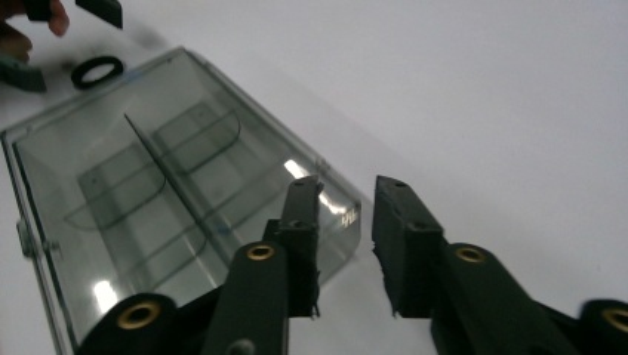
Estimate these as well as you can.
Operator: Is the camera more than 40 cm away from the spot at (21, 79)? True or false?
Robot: false
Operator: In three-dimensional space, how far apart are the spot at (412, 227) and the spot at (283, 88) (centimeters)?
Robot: ~21.7 cm
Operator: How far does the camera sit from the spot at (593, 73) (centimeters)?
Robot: ~22.9 cm
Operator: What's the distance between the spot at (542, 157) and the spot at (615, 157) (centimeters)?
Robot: ~3.8 cm
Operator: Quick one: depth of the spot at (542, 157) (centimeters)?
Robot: ~19.6 cm
